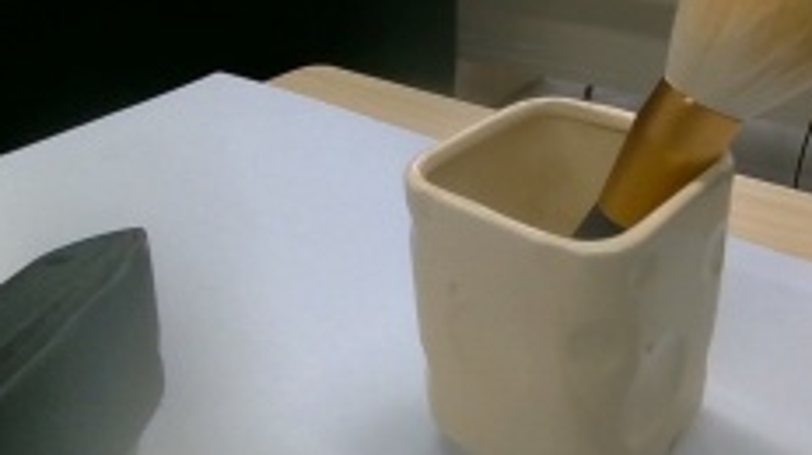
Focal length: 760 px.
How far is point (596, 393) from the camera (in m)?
0.214
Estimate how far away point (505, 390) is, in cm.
23.2
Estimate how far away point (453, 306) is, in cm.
23.2
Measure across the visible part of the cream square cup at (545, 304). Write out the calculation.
True size ≈ 9.4 cm
Opposite edges: (418, 304), (715, 304)
Size in pixels = 715 - 418 = 297 px
